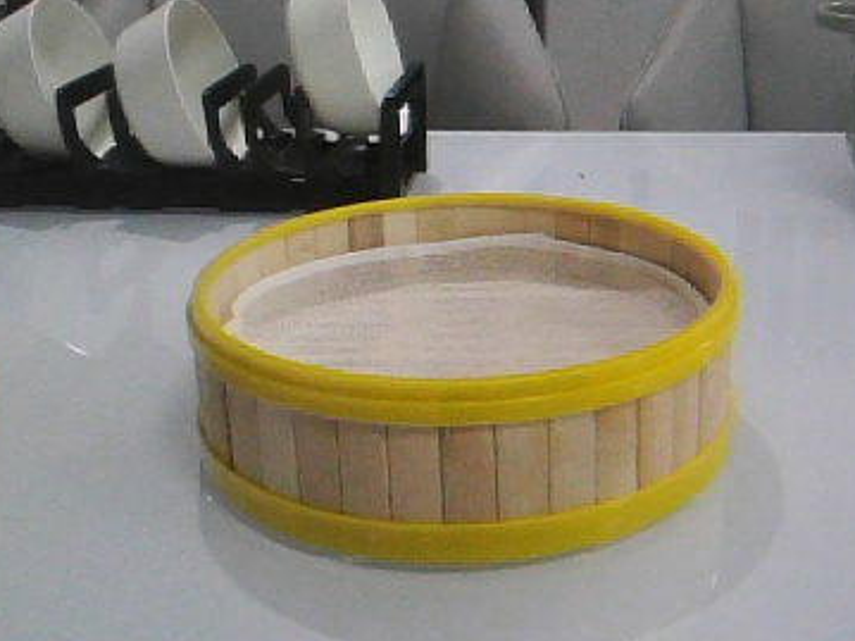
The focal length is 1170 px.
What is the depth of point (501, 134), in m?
1.00
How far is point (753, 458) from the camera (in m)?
0.48
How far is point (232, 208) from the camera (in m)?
0.76
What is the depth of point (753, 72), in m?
1.08
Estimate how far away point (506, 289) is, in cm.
56.4
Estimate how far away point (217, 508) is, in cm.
44.2
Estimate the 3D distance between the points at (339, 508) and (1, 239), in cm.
45.4
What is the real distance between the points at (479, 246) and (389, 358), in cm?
11.0
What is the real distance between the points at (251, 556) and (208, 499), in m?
0.04
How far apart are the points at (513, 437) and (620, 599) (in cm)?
6.5
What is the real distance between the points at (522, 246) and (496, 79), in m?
0.47
